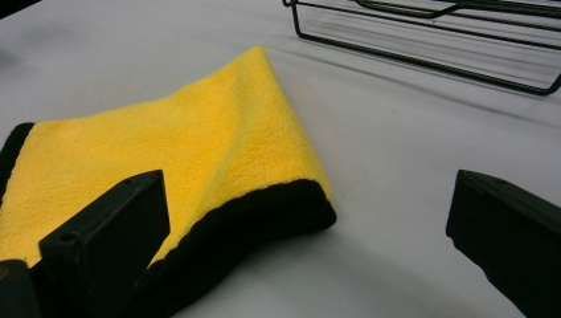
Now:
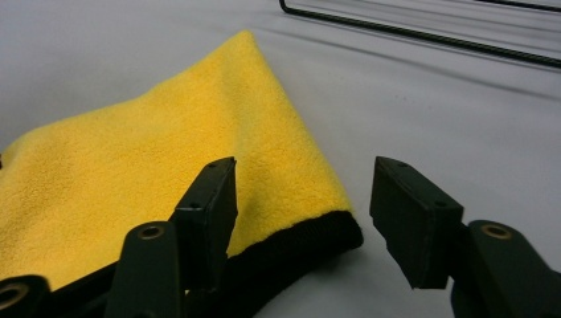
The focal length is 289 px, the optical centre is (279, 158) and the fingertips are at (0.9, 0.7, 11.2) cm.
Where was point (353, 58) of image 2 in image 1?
[354, 77]
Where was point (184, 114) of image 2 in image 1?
[200, 111]
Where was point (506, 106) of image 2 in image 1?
[483, 123]
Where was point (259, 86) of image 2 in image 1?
[261, 86]
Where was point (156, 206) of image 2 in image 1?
[168, 180]
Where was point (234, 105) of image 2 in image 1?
[242, 104]
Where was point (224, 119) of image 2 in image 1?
[232, 116]
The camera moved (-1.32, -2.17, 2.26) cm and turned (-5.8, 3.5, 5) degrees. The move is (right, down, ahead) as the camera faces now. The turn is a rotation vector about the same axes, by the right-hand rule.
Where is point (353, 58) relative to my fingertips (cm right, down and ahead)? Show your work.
In image 1: (354, 77)
Lens distortion: small
With the camera's turn undone = (354, 77) rotated by (5.8, -3.5, -5) degrees = (329, 40)
Shift in x = 329 - 353 = -24 px
Pixels from centre = 329 - 279 = 50 px
Depth = (focal length × move right - pixels from centre × move ahead) / shift = (289 × (-1.32) - 50 × 2.26) / (-24) = (-381.48 - 113) / (-24) = -494.48 / (-24) = 20.6 cm
Right of the camera = (x - centre x) × depth / focal length = (353 - 279) × 20.6 / 289 = 5.3 cm
Down from the camera = (y - centre y) × depth / focal length = (58 - 158) × 20.6 / 289 = -7.1 cm
Offset = (right, down, depth) - fingertips = (5.3, -7.1, 20.6) - (0.9, 0.7, 11.2) = (4.4, -7.8, 9.4) cm
Between the fingers? no
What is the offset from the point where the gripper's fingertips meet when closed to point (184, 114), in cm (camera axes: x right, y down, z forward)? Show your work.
In image 1: (200, 111)
Lens distortion: small
With the camera's turn undone = (200, 111) rotated by (5.8, -3.5, -5) degrees = (174, 87)
Shift in y = 87 - 114 = -27 px
Pixels from centre = 87 - 158 = -71 px
Depth = (focal length × move down - pixels from centre × move ahead) / shift = (289 × (-2.17) - (-71) × 2.26) / (-27) = (-627.13 - (-160.46)) / (-27) = -466.67 / (-27) = 17.3 cm
Right of the camera = (x - centre x) × depth / focal length = (184 - 279) × 17.3 / 289 = -5.7 cm
Down from the camera = (y - centre y) × depth / focal length = (114 - 158) × 17.3 / 289 = -2.6 cm
Offset = (right, down, depth) - fingertips = (-5.7, -2.6, 17.3) - (0.9, 0.7, 11.2) = (-6.6, -3.3, 6.1) cm
Between the fingers? no
